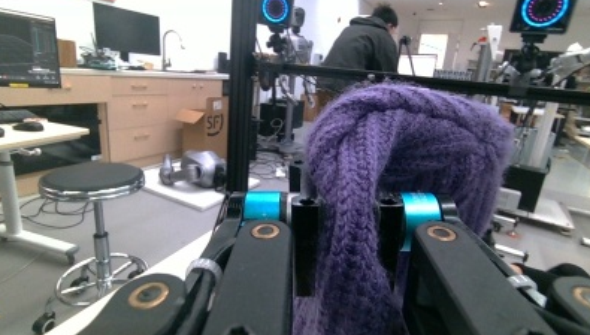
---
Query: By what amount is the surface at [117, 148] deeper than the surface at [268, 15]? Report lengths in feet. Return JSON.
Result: {"value_ft": 4.8}
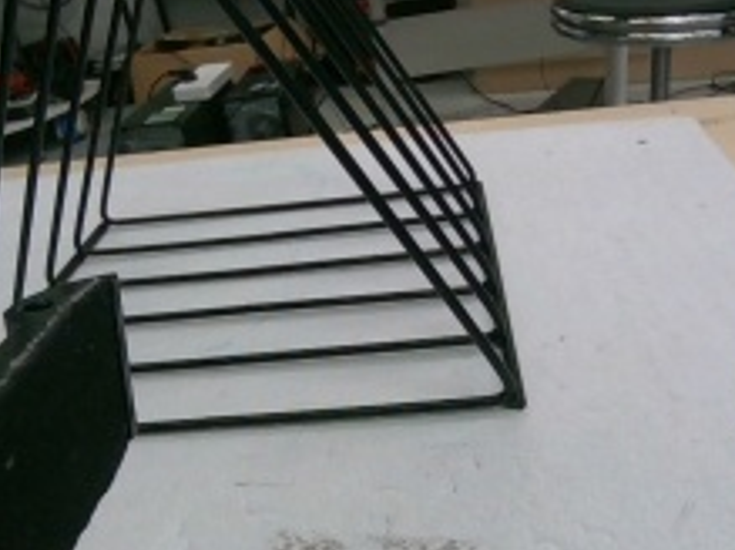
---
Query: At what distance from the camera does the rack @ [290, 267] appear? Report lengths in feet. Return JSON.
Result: {"value_ft": 1.0}
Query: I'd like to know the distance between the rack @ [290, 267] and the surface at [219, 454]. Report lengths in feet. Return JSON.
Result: {"value_ft": 0.4}
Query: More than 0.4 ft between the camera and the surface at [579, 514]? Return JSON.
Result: {"value": true}
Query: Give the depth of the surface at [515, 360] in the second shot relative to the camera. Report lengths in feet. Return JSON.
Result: {"value_ft": 0.7}
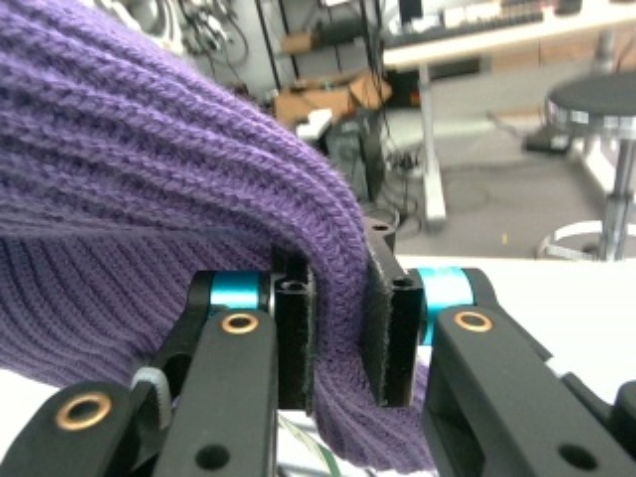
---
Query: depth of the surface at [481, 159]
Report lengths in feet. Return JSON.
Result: {"value_ft": 6.6}
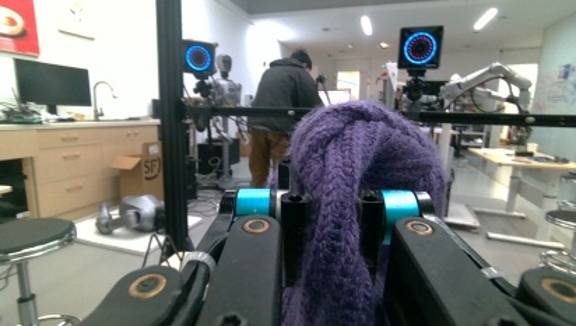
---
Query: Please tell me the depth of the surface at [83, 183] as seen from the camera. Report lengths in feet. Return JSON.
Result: {"value_ft": 8.6}
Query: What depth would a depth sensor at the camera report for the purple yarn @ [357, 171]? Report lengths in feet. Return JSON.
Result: {"value_ft": 0.3}
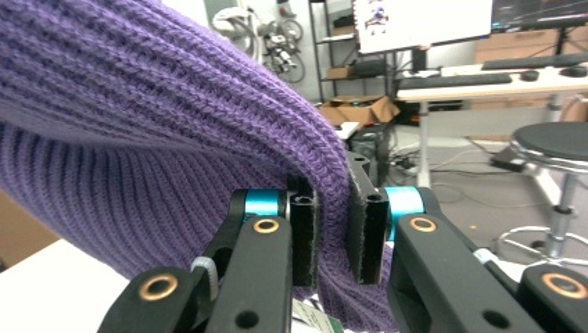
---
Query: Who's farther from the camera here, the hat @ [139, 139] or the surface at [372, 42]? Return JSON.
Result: {"value": "surface at [372, 42]"}
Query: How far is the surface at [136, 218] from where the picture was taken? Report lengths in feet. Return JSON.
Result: {"value_ft": 0.4}
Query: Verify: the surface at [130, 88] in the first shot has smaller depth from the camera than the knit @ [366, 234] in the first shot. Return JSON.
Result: {"value": false}
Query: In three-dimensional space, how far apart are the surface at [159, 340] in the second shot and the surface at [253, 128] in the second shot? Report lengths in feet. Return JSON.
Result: {"value_ft": 5.0}
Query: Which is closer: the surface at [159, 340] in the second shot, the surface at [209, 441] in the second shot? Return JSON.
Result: {"value": "surface at [209, 441] in the second shot"}
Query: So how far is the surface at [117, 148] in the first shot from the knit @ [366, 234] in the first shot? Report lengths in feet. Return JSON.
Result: {"value_ft": 9.7}
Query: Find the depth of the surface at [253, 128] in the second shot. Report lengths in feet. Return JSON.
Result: {"value_ft": 5.7}
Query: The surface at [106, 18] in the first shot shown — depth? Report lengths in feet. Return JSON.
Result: {"value_ft": 8.8}
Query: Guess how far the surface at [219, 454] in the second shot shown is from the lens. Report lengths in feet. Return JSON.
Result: {"value_ft": 0.7}
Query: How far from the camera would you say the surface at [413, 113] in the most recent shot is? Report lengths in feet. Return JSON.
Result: {"value_ft": 8.5}
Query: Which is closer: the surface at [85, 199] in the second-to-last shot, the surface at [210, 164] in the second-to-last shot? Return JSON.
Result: {"value": "surface at [85, 199] in the second-to-last shot"}
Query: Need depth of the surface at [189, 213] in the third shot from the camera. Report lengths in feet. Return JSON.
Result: {"value_ft": 0.3}
